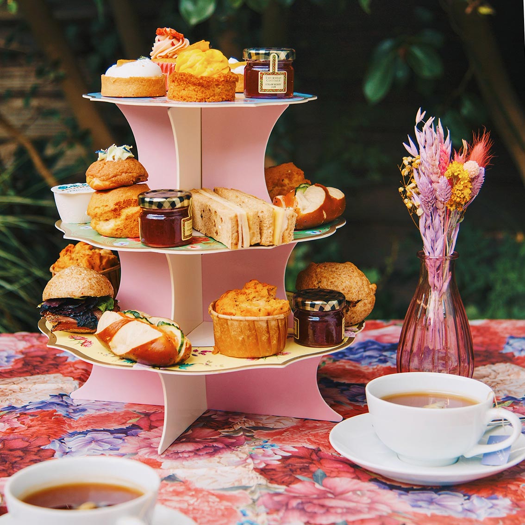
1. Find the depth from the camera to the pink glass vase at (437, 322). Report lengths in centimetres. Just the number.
101.6
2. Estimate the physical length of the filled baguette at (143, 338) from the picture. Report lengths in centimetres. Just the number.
8.1
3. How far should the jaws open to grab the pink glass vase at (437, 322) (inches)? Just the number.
2.3
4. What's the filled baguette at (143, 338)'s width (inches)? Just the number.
1.6
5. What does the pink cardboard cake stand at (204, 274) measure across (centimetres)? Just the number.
28.3
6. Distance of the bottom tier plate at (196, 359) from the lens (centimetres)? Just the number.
98.8
